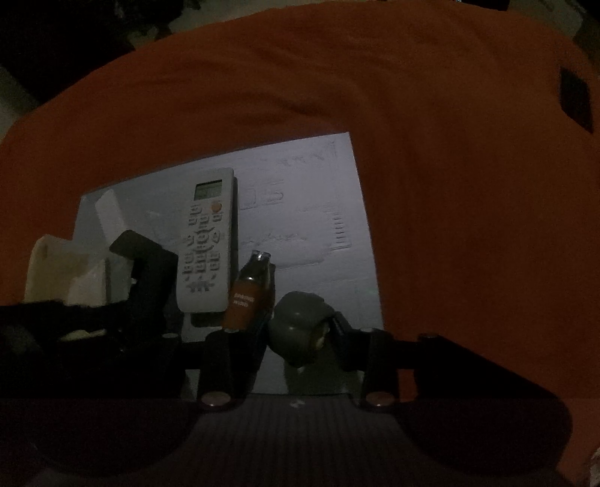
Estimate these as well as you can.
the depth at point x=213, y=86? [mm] roughly 354 millimeters
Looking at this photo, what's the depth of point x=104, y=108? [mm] roughly 401 millimeters
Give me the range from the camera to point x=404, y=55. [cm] roughly 31.8 centimeters
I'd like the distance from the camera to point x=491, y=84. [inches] roughly 11.2 inches
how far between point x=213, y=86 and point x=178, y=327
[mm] roughly 342 millimeters
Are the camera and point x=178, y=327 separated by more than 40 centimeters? no
